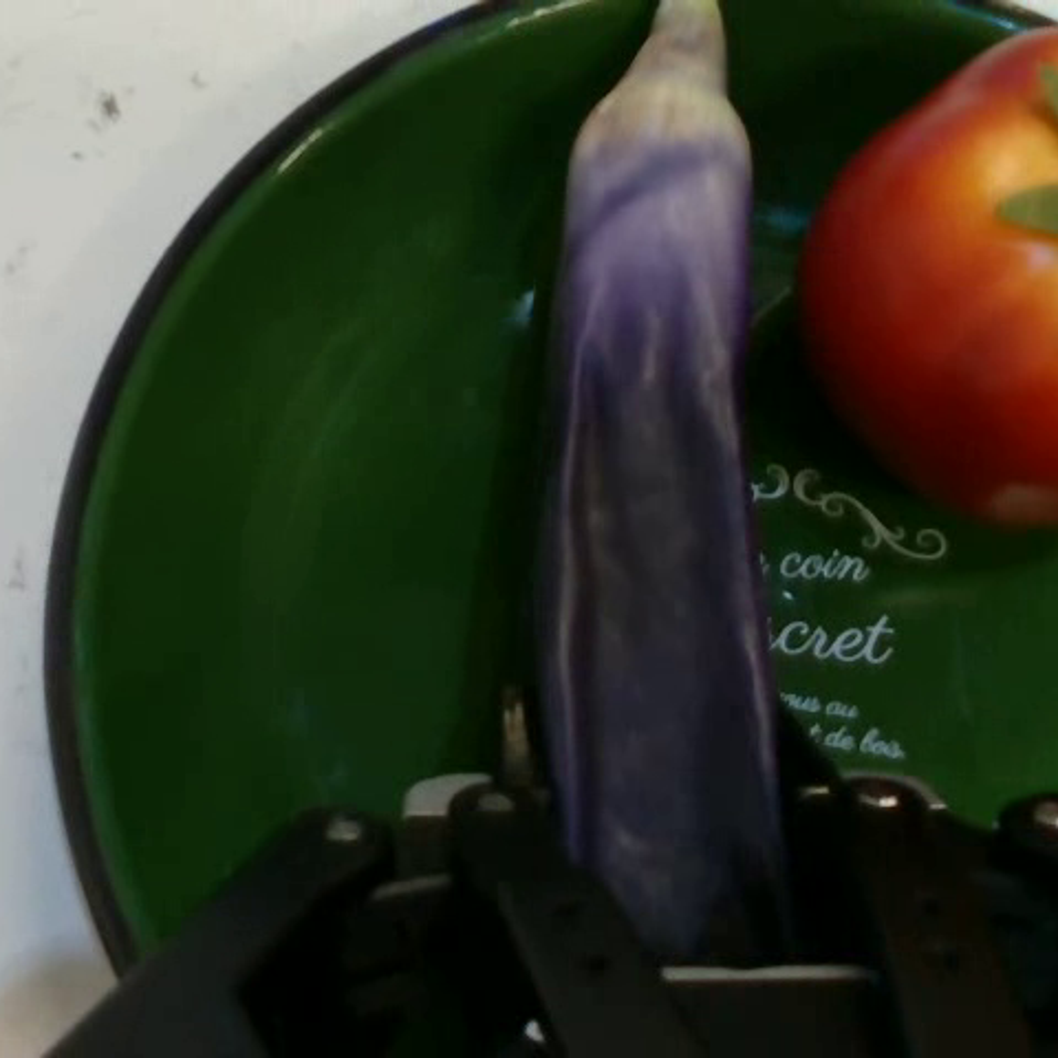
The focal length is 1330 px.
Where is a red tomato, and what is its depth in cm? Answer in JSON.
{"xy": [944, 309], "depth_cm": 19.2}
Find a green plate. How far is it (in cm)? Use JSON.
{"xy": [292, 571], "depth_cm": 22.8}
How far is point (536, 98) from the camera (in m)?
0.236
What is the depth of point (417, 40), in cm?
22.9
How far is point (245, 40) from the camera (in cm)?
26.3
